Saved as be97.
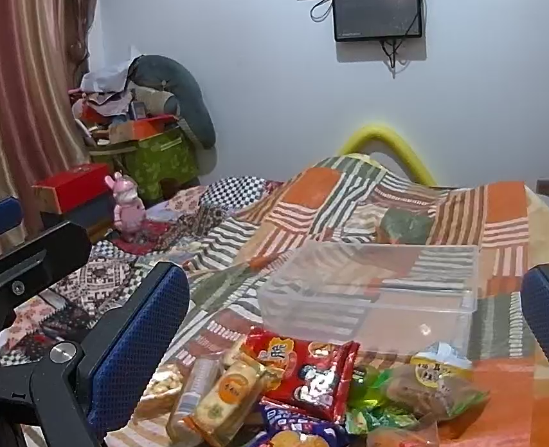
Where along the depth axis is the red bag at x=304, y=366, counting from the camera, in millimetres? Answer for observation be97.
368
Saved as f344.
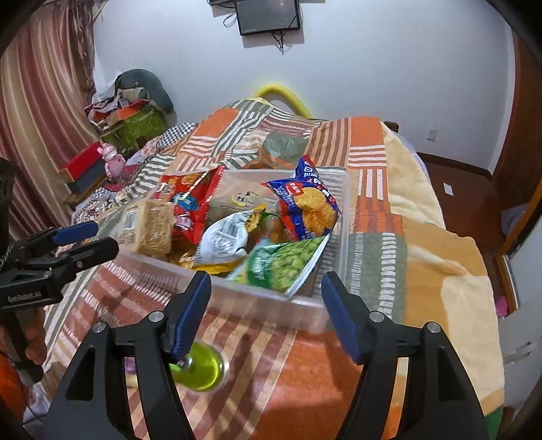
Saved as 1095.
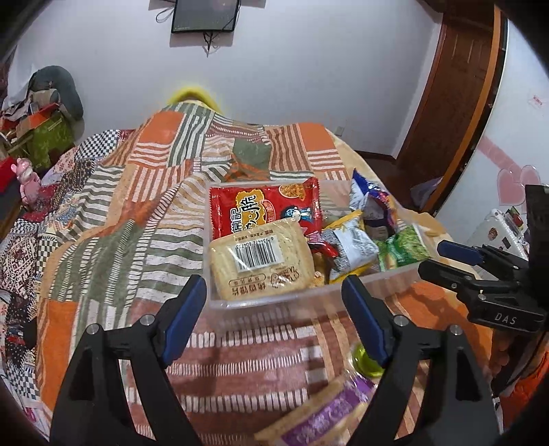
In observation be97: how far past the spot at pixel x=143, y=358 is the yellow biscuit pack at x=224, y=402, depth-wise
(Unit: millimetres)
243
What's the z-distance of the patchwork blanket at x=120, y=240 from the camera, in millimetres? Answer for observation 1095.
223
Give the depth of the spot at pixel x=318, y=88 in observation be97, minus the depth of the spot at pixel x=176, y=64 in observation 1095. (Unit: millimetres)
840
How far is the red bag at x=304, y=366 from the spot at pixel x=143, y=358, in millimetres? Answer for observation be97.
293
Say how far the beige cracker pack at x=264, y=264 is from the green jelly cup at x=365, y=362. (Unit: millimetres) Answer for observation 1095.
138
